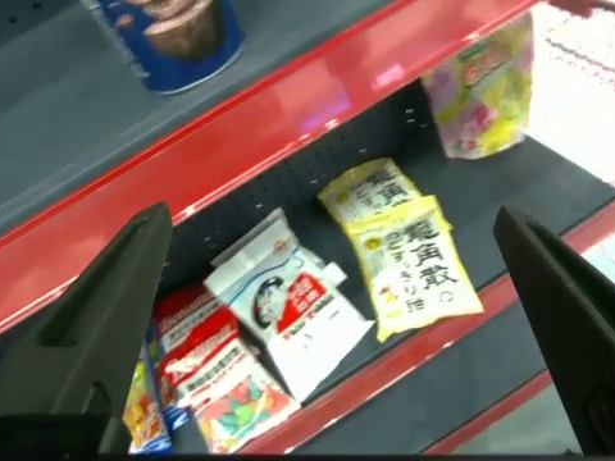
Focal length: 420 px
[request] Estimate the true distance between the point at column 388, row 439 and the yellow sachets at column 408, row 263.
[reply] 46.4 cm
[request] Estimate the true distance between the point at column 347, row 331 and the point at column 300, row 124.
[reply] 37.6 cm
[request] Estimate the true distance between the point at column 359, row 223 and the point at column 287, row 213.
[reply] 13.3 cm
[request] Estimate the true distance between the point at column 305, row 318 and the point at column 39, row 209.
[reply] 39.4 cm
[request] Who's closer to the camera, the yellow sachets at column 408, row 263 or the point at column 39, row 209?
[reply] the point at column 39, row 209
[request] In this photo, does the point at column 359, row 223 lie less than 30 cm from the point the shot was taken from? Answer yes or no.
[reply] no
